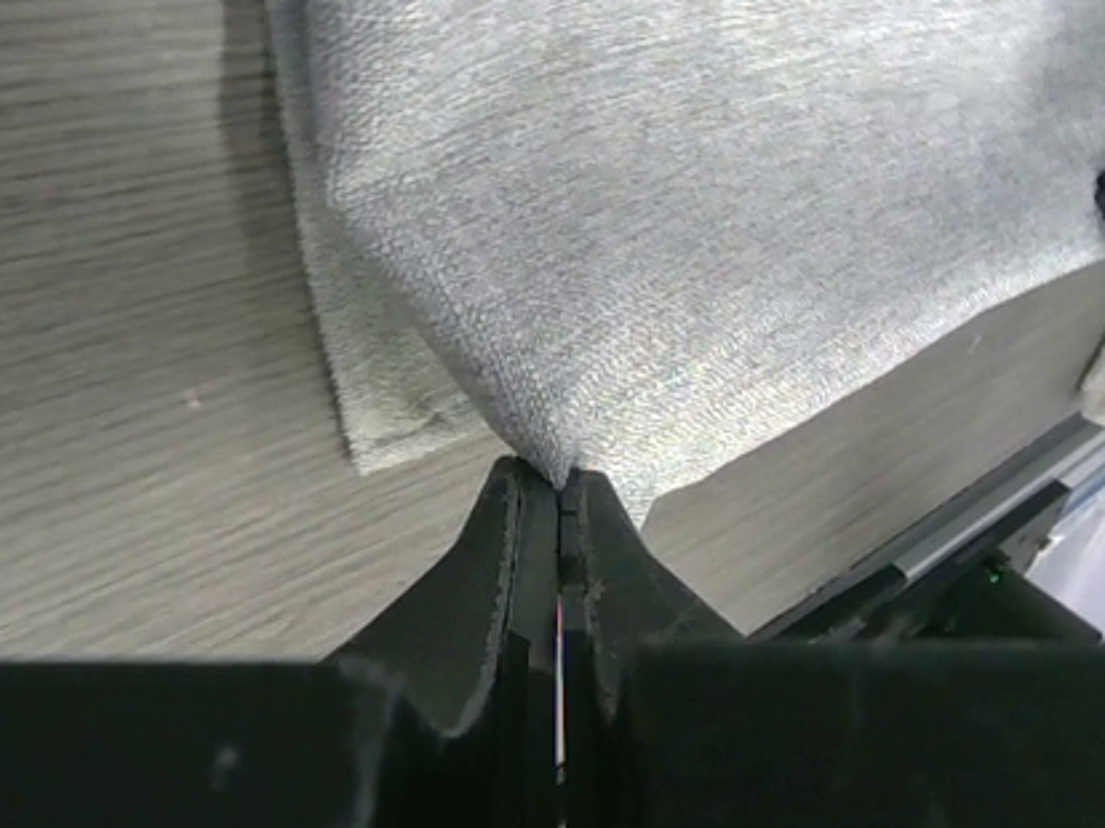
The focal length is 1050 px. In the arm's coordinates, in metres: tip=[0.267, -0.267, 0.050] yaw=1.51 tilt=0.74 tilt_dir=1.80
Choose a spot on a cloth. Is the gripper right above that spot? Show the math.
Cloth: pixel (729, 38)
Going straight down, the gripper lands at: (403, 353)
Error right in the image ≈ 0.069 m
Error up in the image ≈ 0.036 m
Image right, in the arm's axes = (cos(yaw), sin(yaw)) = (cos(1.51), sin(1.51)) = (0.061, 0.998)
Image up, in the arm's axes = (-sin(yaw), cos(yaw)) = (-0.998, 0.061)
Move = error right × image right + error up × image up = 0.069 × (0.061, 0.998) + 0.036 × (-0.998, 0.061) = (-0.032, 0.071) m
New position = tip + move = (0.267, -0.267) + (-0.032, 0.071) = (0.235, -0.196) m
Distance to move = √((-0.032)² + 0.071²) = 0.078 m
Lined up (within 0.02 m)? 0.078 ≥ 0.02, so no
